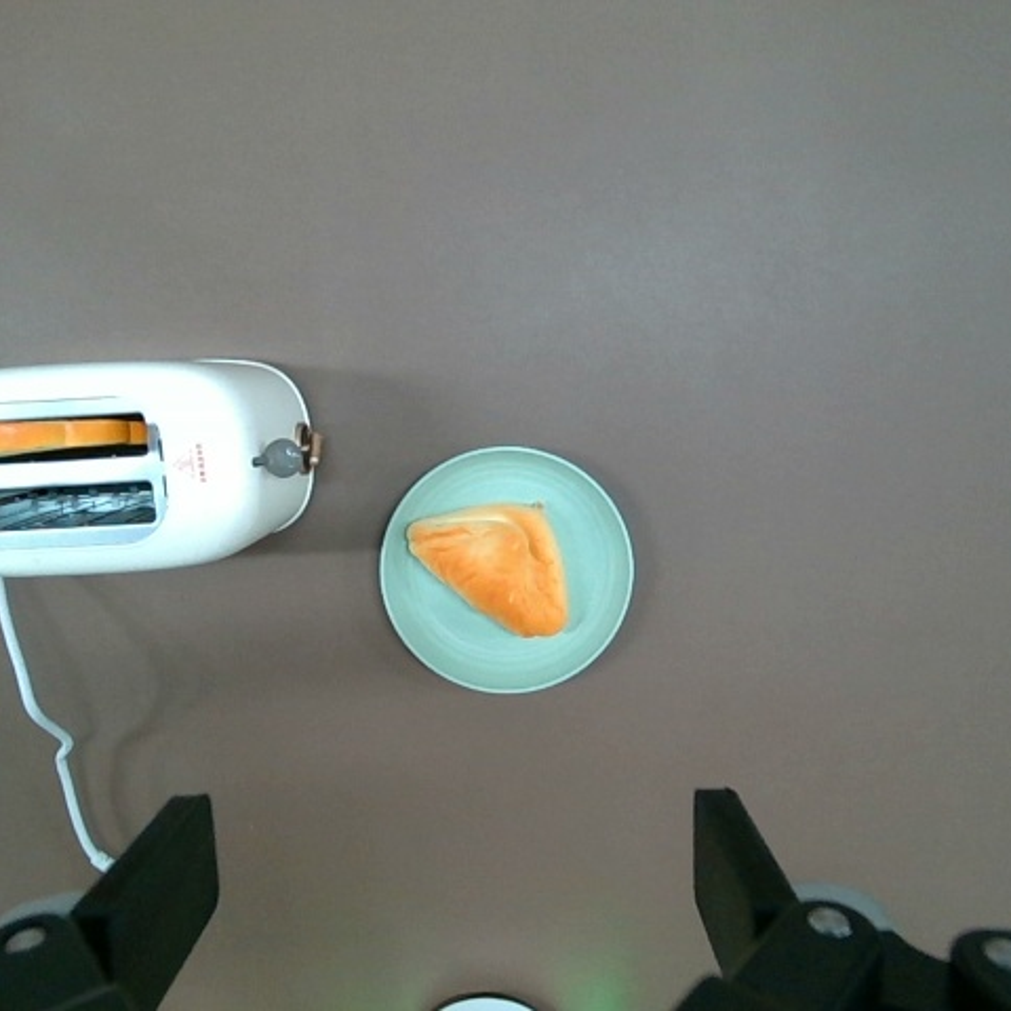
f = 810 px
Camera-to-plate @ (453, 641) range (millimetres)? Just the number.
661

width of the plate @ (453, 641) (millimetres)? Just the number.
201

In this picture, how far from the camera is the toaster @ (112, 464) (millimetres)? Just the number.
493

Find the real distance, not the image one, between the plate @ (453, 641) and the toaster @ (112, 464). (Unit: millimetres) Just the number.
292

